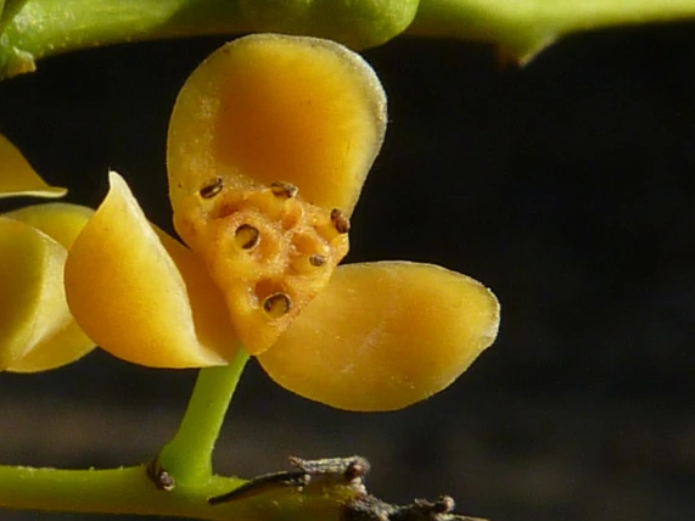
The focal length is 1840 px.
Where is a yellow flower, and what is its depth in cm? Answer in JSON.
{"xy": [273, 242], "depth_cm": 5.2}
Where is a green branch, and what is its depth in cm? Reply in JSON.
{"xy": [34, 487], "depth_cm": 5.3}
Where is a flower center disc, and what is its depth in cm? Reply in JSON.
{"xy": [263, 252], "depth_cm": 5.2}
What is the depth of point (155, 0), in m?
0.054
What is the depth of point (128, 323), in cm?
5.0
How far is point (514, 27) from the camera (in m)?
0.058
